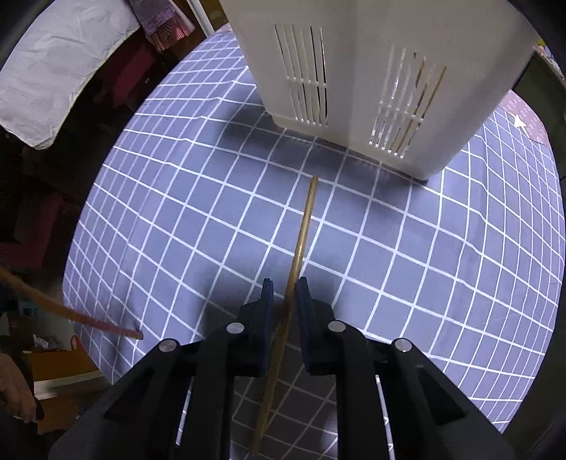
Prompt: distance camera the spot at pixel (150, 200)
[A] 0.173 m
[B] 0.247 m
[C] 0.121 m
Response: A

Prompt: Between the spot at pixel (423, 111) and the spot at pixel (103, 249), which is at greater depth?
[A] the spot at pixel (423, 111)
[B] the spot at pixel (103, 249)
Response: B

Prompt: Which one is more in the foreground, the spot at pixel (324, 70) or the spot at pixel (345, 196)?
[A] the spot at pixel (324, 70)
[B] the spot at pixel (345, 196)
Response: A

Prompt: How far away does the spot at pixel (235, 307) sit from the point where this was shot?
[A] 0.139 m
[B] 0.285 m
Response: A

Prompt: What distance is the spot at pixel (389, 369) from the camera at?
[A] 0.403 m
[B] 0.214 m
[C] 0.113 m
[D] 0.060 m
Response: D

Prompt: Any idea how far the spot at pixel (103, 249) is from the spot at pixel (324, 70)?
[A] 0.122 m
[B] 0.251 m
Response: B

